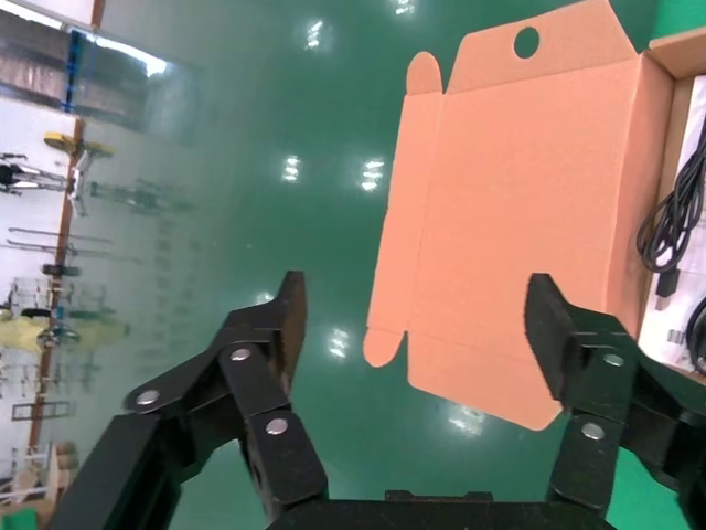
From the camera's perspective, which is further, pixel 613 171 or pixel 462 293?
pixel 462 293

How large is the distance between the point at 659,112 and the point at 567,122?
61 mm

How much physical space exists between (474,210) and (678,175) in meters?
0.159

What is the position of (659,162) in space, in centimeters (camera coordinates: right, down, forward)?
(21.4, -7.1, 31.9)

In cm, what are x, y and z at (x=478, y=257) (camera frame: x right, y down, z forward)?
(10.8, -0.6, 40.5)

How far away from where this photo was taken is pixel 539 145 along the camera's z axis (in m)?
0.369

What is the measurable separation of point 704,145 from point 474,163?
17.7 cm

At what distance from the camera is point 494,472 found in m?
0.402

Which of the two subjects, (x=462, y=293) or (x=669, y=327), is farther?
(x=462, y=293)

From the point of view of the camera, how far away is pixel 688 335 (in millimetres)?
295

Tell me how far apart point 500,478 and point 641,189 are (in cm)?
25.9

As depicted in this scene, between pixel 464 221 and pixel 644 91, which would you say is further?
pixel 464 221

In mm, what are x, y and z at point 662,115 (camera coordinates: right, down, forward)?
(213, -103, 314)

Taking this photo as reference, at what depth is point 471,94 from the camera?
0.438 m

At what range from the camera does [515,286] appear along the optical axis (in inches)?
14.60

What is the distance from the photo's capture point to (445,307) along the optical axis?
43.1 cm

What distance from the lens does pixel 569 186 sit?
0.342m

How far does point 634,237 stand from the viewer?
1.040ft

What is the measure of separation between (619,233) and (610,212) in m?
0.015

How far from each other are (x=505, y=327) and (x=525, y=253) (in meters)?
0.061

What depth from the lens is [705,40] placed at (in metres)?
0.270
